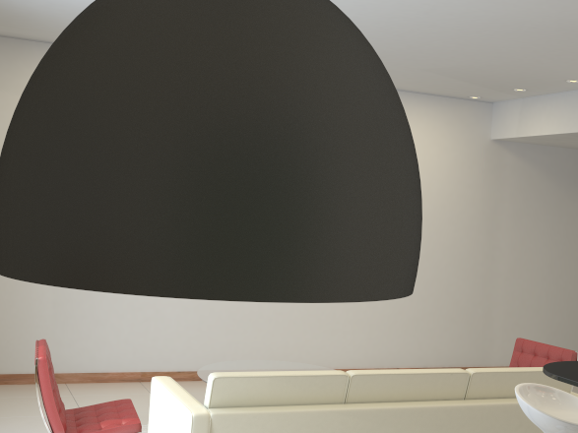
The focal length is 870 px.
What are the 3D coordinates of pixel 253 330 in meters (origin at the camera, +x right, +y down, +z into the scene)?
(-0.36, 1.18, 9.09)

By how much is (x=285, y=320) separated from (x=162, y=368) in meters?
1.35

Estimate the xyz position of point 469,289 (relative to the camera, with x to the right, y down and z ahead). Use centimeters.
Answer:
(209, 85, 1000)

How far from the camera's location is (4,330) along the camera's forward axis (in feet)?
27.0

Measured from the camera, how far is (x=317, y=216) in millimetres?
1002

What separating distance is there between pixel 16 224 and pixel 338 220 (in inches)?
15.1

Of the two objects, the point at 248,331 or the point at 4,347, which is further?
the point at 248,331

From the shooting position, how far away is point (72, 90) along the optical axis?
3.42ft

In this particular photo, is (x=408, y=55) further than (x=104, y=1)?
Yes

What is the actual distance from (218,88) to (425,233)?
8928 mm

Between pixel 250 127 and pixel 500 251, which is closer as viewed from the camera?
pixel 250 127

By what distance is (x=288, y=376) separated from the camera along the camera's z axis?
4.66 meters

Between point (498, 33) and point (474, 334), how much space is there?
463 centimetres

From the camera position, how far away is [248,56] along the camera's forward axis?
1017 mm

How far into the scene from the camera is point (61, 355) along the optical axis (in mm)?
8422

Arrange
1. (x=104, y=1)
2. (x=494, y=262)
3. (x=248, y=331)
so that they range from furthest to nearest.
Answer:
(x=494, y=262) → (x=248, y=331) → (x=104, y=1)

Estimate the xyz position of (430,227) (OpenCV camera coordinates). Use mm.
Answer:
(1607, 128, 9790)

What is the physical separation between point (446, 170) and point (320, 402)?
552 centimetres

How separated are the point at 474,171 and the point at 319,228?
922 cm

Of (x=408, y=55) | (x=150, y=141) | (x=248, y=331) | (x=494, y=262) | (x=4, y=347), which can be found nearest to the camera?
(x=150, y=141)

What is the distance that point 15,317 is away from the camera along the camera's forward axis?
8262mm

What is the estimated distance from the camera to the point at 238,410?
4.55 m

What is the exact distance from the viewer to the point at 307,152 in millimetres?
1004
